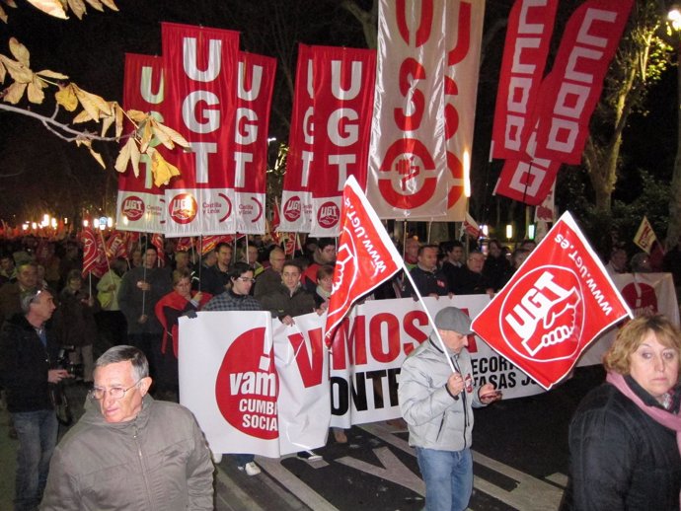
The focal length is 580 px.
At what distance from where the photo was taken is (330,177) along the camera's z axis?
9141mm

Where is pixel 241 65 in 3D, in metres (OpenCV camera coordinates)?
(-1.42, -2.71, 8.28)

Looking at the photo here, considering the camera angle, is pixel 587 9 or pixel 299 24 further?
pixel 299 24

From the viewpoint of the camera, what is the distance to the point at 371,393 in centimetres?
642

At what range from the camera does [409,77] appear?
26.8 feet

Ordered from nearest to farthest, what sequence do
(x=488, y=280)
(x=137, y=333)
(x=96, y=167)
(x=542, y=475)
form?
(x=542, y=475)
(x=137, y=333)
(x=488, y=280)
(x=96, y=167)

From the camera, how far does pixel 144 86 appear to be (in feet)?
29.1

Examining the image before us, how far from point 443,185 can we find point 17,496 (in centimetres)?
612

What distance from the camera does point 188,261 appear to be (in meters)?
10.8

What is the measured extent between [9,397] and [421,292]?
4.78 metres

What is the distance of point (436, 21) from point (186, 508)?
744cm

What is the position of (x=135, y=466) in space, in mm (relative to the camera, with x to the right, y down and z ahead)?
(-885, 911, 2506)

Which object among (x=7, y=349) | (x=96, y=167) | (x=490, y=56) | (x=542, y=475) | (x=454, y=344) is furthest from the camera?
(x=96, y=167)

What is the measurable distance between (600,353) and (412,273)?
3483 millimetres

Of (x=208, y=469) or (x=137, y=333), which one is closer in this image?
(x=208, y=469)

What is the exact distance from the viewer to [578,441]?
2.35 meters

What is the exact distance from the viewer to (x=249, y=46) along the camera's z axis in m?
21.6

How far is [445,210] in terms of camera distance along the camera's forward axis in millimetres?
8227

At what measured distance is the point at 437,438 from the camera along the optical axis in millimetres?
3613

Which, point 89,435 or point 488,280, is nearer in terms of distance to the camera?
point 89,435

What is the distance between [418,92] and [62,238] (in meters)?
26.6

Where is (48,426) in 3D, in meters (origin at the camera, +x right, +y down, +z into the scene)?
(-2.31, 1.36, 4.59)

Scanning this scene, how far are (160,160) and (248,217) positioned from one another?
17.9ft
